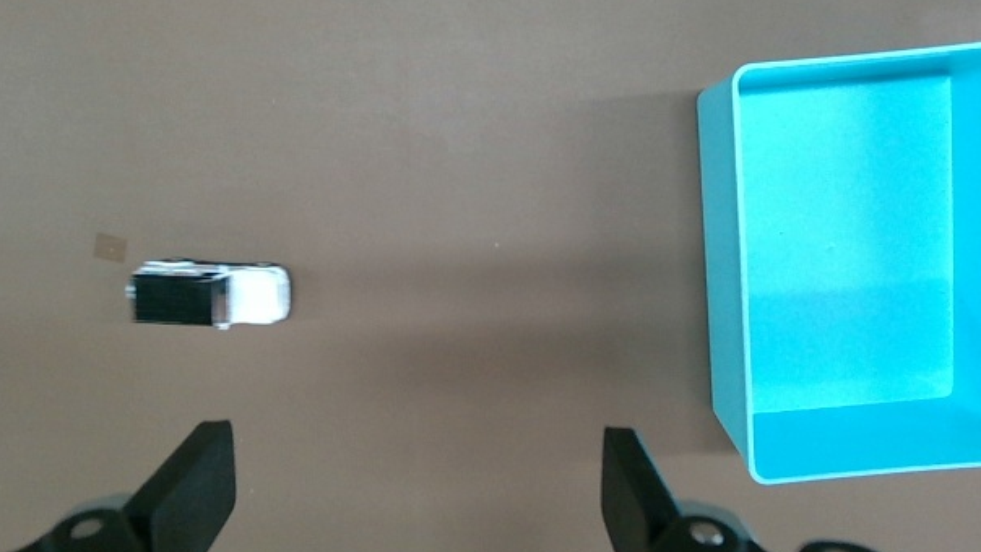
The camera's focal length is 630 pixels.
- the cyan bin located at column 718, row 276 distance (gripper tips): 43.2 cm
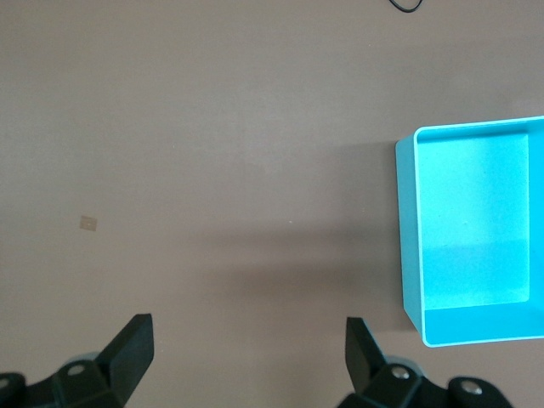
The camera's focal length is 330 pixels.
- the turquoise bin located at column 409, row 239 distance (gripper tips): 41.8 cm
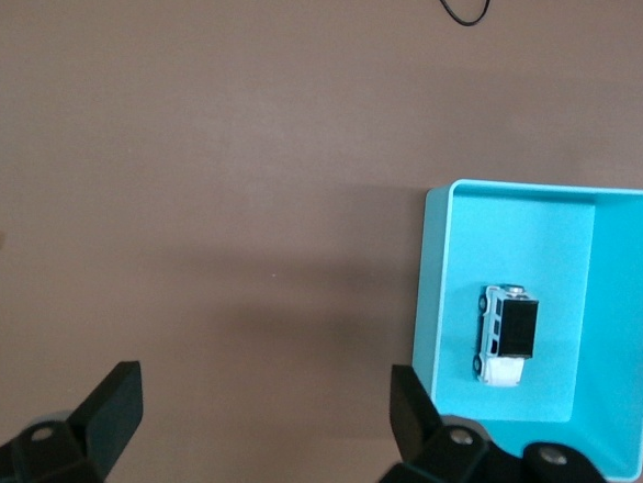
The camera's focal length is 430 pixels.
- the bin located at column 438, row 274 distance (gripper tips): 34.0 cm
